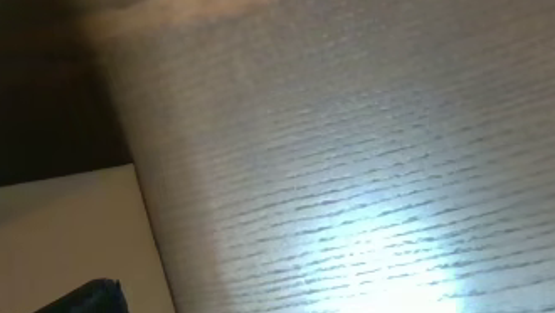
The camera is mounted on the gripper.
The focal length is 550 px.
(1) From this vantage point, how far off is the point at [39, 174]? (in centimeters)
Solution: 30 cm
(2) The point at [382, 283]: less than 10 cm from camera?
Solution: no
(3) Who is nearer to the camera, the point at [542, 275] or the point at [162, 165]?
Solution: the point at [542, 275]
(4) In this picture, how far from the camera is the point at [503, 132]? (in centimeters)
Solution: 22 cm
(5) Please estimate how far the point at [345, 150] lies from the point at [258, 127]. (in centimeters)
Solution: 4 cm
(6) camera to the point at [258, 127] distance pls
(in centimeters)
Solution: 26 cm
